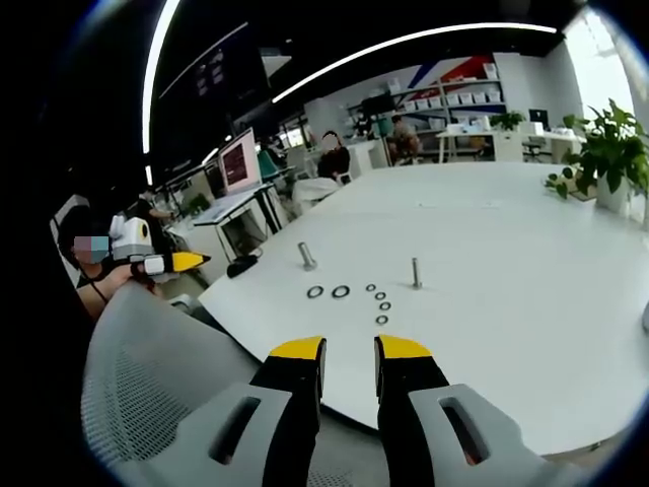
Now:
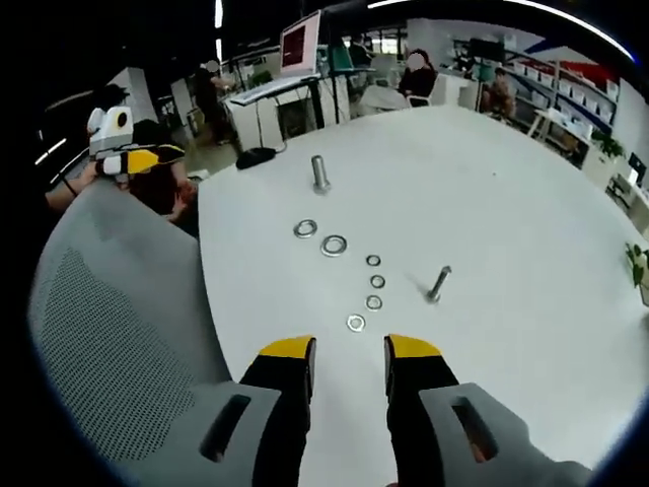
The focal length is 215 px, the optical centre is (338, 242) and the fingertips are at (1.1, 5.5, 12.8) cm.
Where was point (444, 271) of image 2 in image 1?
[414, 261]
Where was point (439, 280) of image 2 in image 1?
[414, 270]
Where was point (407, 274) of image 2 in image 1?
[396, 283]
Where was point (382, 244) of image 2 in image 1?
[371, 276]
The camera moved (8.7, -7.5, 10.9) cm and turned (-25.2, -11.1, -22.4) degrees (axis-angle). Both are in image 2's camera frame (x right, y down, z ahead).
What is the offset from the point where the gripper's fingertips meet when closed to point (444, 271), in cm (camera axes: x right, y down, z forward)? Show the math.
Same point in image 1: (414, 261)
Lens distortion: small
Corrected for the turn = (414, 261) rotated by (25.2, 11.1, 22.4) degrees = (472, 204)
Parallax in y = 204 - 271 = -67 px
Pixels from centre = 204 - 242 = -38 px
Depth = (focal length * move down - pixels from centre * move ahead) / parallax = (215 * (-7.5) - (-38) * 10.9) / (-67) = (-1612.5 - (-414.2)) / (-67) = -1198.3 / (-67) = 17.9 cm
Right of the camera ≈ 9.8 cm
Down from the camera ≈ 2.6 cm
From the fingertips = (right, down, depth) - fingertips = (9.8, 2.6, 17.9) - (1.1, 5.5, 12.8) = (8.7, -2.9, 5.1) cm
If I closed now, would that point be between the fingertips? no
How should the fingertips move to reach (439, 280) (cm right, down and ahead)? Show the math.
Same point in image 1: (414, 270)
Lens distortion: small
Corrected for the turn = (414, 270) rotated by (25.2, 11.1, 22.4) degrees = (466, 213)
Parallax in y = 213 - 280 = -67 px
Pixels from centre = 213 - 242 = -29 px
Depth = (focal length * move down - pixels from centre * move ahead) / parallax = (215 * (-7.5) - (-29) * 10.9) / (-67) = (-1612.5 - (-316.1)) / (-67) = -1296.4 / (-67) = 19.3 cm
Right of the camera ≈ 10.0 cm
Down from the camera ≈ 3.7 cm
From the fingertips = (right, down, depth) - fingertips = (10.0, 3.7, 19.3) - (1.1, 5.5, 12.8) = (8.9, -1.8, 6.5) cm
If I closed now, would that point be between the fingertips? no
